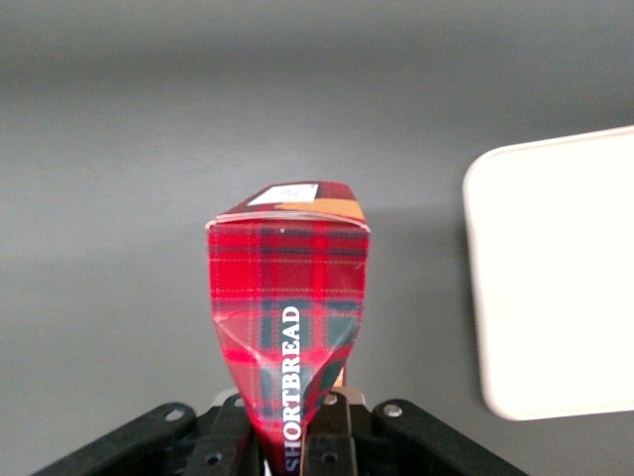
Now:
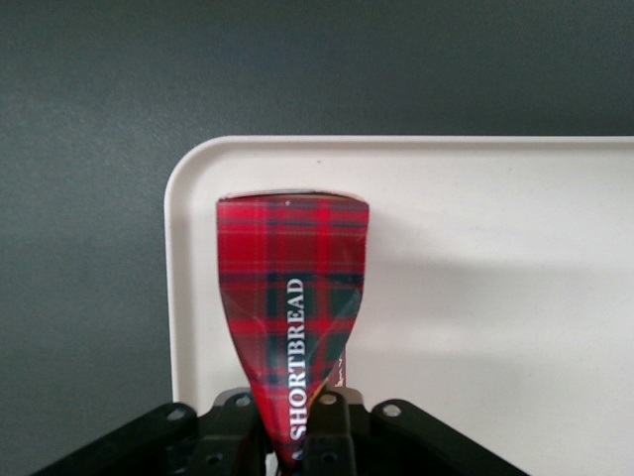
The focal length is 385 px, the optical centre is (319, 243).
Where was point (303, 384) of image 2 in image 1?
moved
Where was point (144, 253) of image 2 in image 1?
[441, 218]
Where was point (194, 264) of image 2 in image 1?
[471, 221]
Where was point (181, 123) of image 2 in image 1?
[458, 142]
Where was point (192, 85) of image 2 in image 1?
[463, 120]
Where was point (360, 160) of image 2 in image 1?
[565, 149]
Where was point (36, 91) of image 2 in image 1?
[378, 137]
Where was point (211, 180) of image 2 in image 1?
[478, 173]
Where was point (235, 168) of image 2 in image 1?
[491, 164]
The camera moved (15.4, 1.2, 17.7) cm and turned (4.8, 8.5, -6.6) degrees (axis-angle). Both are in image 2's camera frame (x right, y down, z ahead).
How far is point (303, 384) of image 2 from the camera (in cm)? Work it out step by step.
Same point in image 1: it moved, so can't triangulate
Depth ~ 10.4 cm
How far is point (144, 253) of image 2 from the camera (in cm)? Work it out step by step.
Same point in image 1: (441, 218)
Lens distortion: small
Corrected for the turn = (441, 218) rotated by (-4.8, -8.5, 6.6) degrees = (381, 261)
Parallax in x = 381 - 144 = 237 px
Pixels from centre = 381 - 319 = 62 px
Depth = (focal length * move right - pixels from centre * move ahead) / parallax = (385 * 15.4 - 62 * 17.7) / 237 = (5929 - 1097.4) / 237 = 4831.6 / 237 = 20.4 cm
